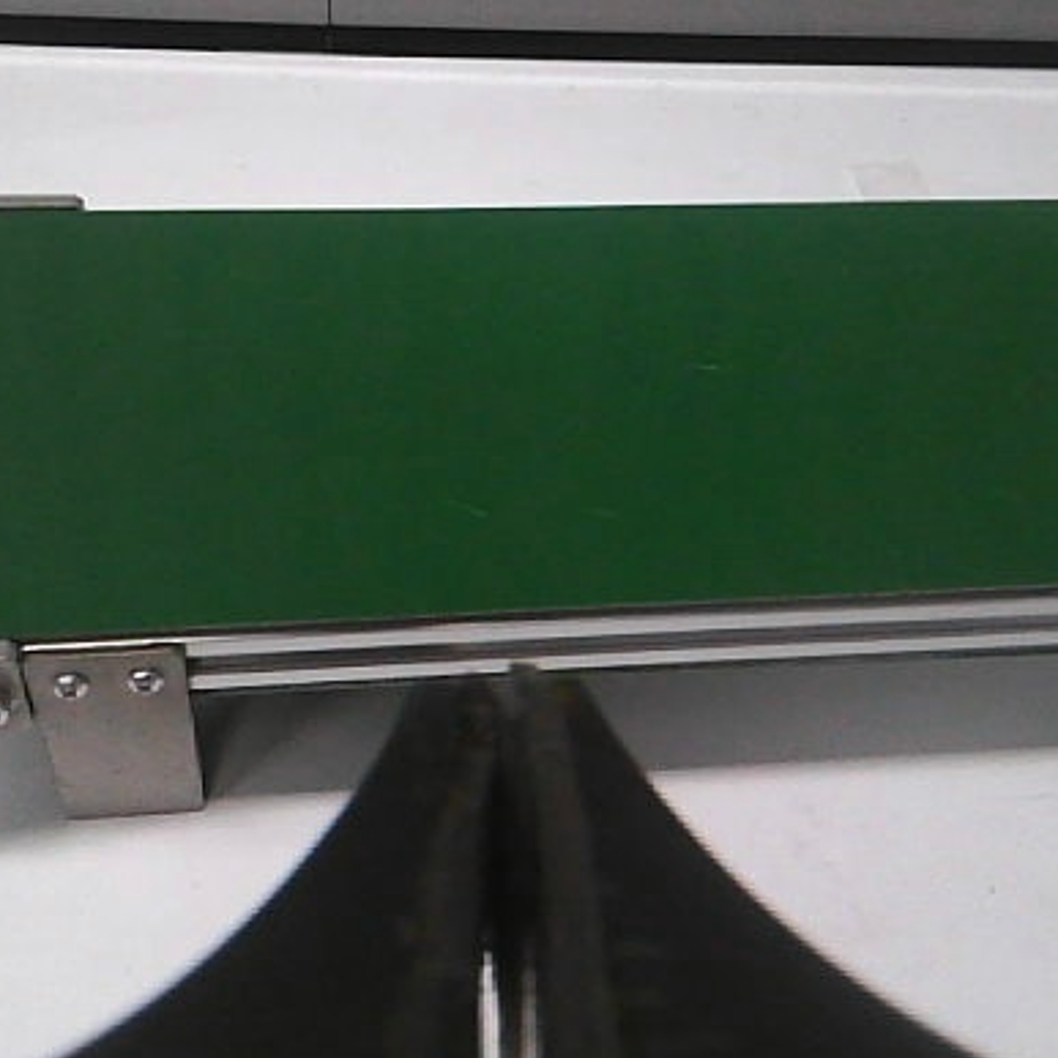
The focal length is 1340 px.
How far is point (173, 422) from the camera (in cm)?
33.3
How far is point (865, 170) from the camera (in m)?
0.555
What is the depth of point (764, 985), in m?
0.072
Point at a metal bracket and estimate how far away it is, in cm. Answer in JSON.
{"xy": [113, 712], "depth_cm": 30.1}
